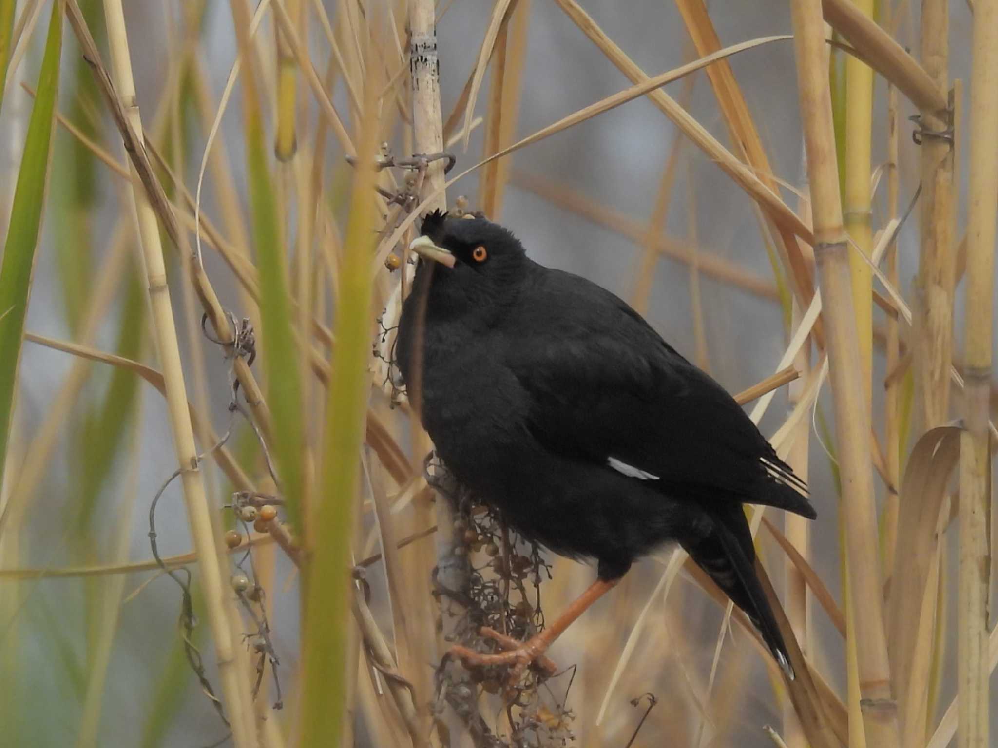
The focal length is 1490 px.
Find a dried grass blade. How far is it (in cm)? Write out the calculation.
Position in the image: (602, 110)
Endpoints: (383, 241), (791, 38)
Size in the image = sqrt((791 - 383)^2 + (241 - 38)^2) = 456 px
Actual size ≈ 15.6 cm
Depth = focal length * actual size / size in the image = 1490 * 15.6 / 456 = 51.0 cm
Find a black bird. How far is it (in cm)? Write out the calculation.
Position in the image: (580, 419)
Endpoints: (412, 247), (792, 670)
Size in the image = sqrt((792 - 412)^2 + (670 - 247)^2) = 569 px
Actual size ≈ 24.2 cm
Depth = focal length * actual size / size in the image = 1490 * 24.2 / 569 = 63.4 cm
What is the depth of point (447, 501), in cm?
60.4
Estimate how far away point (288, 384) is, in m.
0.379
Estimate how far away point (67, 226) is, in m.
0.569
